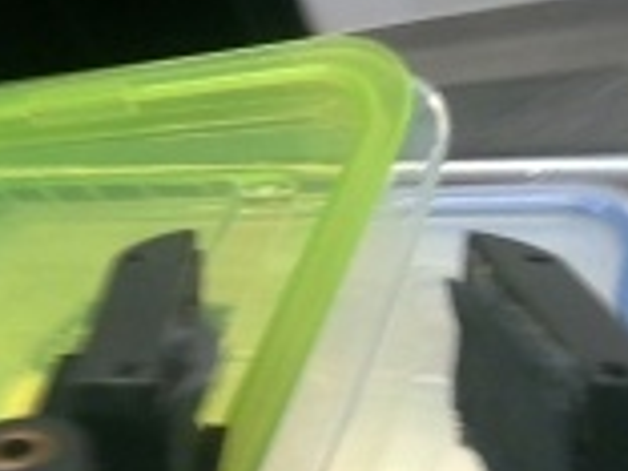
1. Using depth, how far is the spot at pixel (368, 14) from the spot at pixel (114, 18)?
~0.65 m
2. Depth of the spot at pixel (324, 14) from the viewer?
~1.99 m
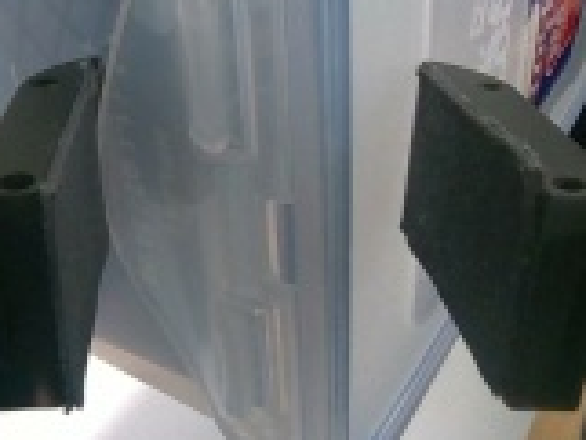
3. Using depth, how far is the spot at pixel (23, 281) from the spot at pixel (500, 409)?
~0.41 m
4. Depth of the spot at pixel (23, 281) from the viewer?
~0.08 m
